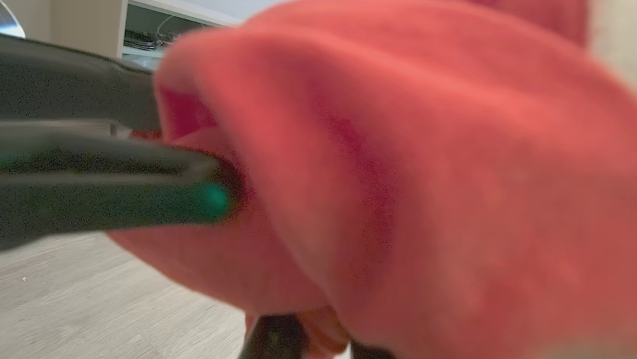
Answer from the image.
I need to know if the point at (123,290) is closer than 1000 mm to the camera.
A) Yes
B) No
A)
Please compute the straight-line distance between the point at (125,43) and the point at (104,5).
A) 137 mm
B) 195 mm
A)
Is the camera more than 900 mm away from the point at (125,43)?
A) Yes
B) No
A)
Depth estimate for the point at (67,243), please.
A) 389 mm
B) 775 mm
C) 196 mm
B)
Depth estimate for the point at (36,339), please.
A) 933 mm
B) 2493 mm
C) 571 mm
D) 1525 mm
C)
